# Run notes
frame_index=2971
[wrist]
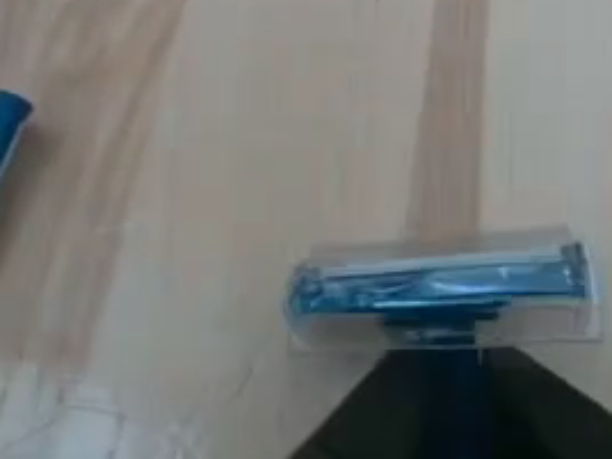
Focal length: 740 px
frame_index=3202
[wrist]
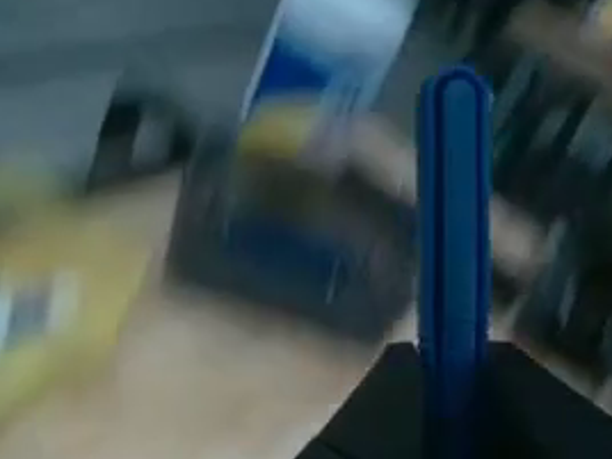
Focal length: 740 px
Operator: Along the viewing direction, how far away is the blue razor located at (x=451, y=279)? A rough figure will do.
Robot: 4 in
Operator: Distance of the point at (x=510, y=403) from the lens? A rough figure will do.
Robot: 3 in
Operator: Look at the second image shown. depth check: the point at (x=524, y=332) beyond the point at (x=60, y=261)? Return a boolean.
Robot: true
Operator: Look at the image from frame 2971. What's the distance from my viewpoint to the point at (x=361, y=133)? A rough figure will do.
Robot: 4 in
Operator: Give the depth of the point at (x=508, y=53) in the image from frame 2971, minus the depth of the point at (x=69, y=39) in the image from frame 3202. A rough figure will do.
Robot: -101 in
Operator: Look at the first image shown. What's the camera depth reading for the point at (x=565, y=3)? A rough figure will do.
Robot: 4 in
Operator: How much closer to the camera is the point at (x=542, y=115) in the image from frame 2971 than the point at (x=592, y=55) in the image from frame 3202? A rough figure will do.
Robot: 66 in
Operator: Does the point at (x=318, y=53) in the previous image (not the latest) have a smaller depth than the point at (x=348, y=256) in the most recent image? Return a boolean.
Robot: true
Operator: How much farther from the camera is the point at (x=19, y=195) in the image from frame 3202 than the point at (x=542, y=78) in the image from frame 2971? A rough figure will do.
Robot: 15 in
